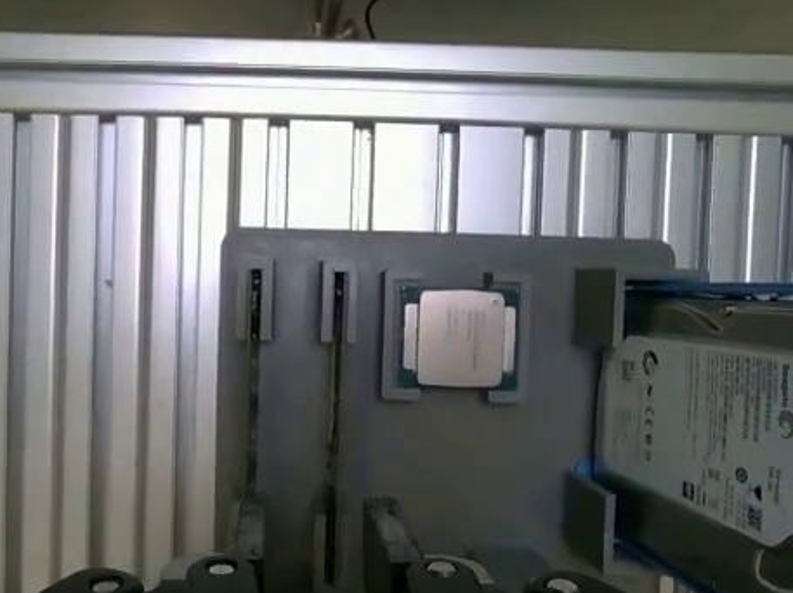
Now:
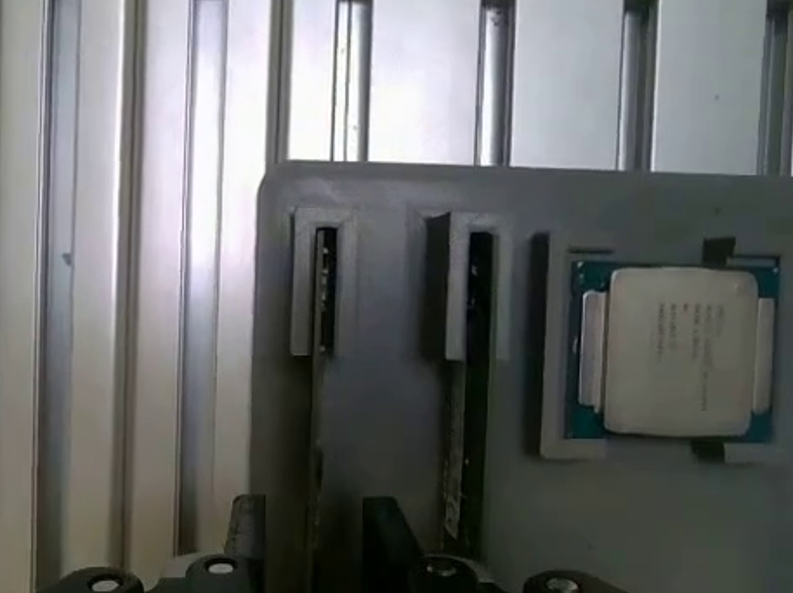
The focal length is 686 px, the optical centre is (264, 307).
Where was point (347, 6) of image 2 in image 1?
[275, 133]
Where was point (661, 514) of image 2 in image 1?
[460, 434]
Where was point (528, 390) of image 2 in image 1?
[379, 361]
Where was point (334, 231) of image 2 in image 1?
[259, 271]
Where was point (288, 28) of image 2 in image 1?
[239, 148]
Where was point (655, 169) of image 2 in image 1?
[457, 230]
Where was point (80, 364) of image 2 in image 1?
[117, 347]
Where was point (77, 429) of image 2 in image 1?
[115, 386]
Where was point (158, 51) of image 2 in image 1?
[163, 162]
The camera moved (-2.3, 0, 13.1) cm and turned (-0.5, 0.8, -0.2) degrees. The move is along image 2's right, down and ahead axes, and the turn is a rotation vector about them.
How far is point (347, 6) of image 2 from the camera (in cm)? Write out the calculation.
In image 1: (275, 133)
Lens distortion: small
Without the rotation = (275, 133) rotated by (0.5, -0.8, 0.2) degrees = (266, 127)
Shift in y = 127 − 6 = 121 px
Pixels from centre = 127 − 307 = -180 px
Depth = (focal length × move down − pixels from centre × move ahead) ÷ shift = (686 × 0 − (-180) × 13.1) ÷ 121 = (0 − (-2358)) ÷ 121 = 2358 ÷ 121 = 19.5 cm
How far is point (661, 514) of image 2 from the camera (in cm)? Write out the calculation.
In image 1: (460, 434)
Lens distortion: small
Without the rotation = (460, 434) rotated by (0.5, -0.8, 0.2) degrees = (449, 428)
Shift in x = 449 − 661 = -212 px
Pixels from centre = 449 − 264 = 185 px
Depth = (focal length × move right − pixels from centre × move ahead) ÷ shift = (686 × (-2.3) − 185 × 13.1) ÷ (-212) = (-1577.8 − 2423.5) ÷ (-212) = -4001.3 ÷ (-212) = 18.9 cm
